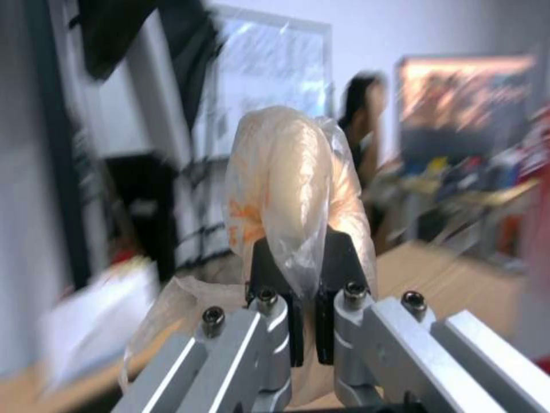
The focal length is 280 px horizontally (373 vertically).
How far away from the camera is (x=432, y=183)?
1385mm

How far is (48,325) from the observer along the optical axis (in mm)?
357

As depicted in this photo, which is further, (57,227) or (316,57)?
(316,57)

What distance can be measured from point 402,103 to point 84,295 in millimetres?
1381

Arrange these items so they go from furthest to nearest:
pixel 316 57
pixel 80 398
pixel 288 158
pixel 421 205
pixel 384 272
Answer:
pixel 316 57, pixel 421 205, pixel 384 272, pixel 80 398, pixel 288 158

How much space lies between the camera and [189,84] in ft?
3.264

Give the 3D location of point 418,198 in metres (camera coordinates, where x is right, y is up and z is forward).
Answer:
(0.738, 0.038, 1.417)

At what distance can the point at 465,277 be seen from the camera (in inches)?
26.25

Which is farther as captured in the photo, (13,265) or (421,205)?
(421,205)

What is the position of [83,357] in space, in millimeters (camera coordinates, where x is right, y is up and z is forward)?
(-232, -136, 335)

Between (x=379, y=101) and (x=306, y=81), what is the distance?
140.1cm

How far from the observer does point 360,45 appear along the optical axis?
3.187m

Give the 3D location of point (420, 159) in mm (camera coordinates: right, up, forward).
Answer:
(724, 184, 1373)

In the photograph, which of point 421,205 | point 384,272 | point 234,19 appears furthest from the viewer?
point 234,19

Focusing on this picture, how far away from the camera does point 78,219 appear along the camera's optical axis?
1.422 feet

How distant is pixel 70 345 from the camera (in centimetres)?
33.3

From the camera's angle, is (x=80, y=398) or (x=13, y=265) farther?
(x=13, y=265)

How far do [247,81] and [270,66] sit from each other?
26.3 centimetres

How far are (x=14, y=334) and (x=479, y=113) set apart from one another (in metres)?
1.645

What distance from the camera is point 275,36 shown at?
2.573 metres

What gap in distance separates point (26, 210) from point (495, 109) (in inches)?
64.72

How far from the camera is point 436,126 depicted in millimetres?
1347

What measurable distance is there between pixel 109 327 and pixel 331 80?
303.1cm
